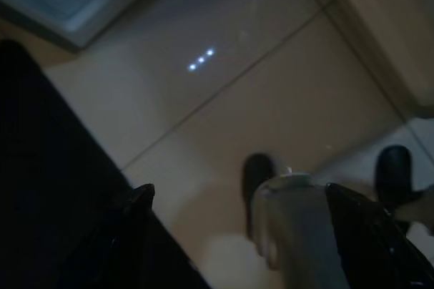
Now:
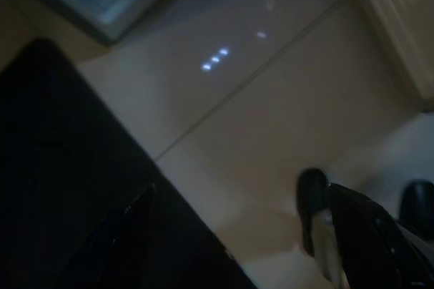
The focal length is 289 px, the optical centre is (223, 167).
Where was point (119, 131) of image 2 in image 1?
[88, 140]
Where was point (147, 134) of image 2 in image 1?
[117, 144]
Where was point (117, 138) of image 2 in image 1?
[86, 147]
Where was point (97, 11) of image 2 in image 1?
[61, 19]
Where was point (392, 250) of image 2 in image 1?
on the gripper
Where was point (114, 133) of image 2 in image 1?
[83, 141]
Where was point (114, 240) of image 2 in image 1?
on the gripper
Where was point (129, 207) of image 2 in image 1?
on the gripper
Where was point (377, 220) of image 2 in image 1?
on the gripper
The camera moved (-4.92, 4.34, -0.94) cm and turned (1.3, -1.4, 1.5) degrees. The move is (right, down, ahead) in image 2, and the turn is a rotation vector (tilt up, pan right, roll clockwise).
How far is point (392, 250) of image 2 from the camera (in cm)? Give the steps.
Same point in image 1: it moves with the camera, so can't triangulate
Estimated depth ≈ 7.1 cm
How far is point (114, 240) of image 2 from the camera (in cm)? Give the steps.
Same point in image 1: it moves with the camera, so can't triangulate
Estimated depth ≈ 7.5 cm
